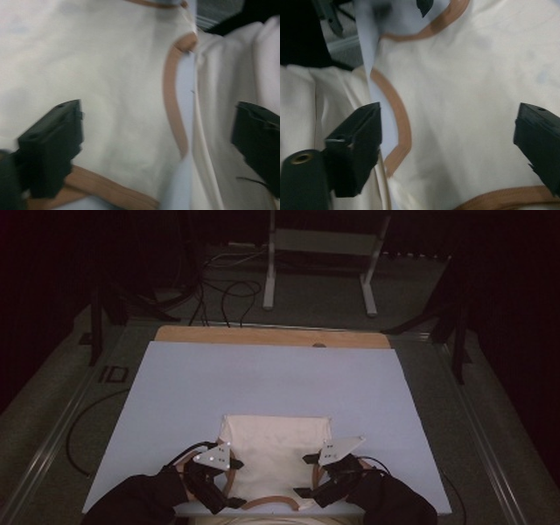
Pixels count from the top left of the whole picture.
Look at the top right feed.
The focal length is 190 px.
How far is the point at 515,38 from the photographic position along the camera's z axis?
0.210 m

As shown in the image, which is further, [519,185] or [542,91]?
[542,91]

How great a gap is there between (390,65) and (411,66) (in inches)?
1.05

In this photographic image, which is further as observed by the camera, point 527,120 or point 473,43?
point 473,43

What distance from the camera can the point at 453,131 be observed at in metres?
0.168

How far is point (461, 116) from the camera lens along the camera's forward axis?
6.87 inches

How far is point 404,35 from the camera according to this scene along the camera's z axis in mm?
249

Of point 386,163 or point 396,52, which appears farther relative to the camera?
point 396,52

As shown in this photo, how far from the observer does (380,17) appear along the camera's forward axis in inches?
11.03

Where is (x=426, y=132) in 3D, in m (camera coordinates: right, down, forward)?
(0.006, 0.025, 0.171)

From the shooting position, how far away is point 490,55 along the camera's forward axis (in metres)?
0.205

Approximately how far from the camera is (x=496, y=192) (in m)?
0.137

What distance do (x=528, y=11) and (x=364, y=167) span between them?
0.261 meters

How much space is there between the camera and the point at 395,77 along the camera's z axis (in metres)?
0.212

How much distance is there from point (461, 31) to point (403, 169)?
17.3cm

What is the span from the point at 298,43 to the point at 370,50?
0.644ft

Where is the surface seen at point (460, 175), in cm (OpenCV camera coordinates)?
(3.2, 5.6, 14.9)

